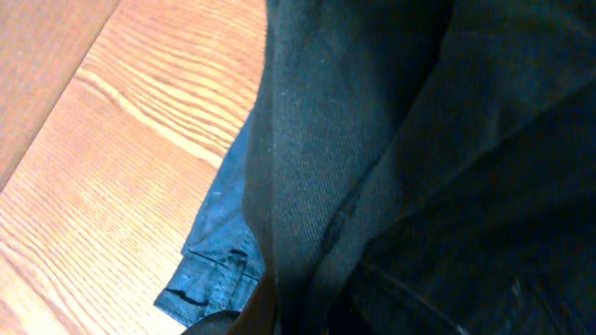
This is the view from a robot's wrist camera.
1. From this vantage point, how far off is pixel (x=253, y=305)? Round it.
6 cm
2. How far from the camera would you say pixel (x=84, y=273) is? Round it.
27 cm
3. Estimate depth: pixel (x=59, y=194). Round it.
30 cm
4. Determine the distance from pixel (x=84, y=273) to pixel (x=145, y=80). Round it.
19 cm
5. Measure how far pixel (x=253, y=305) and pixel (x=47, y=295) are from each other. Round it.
32 cm
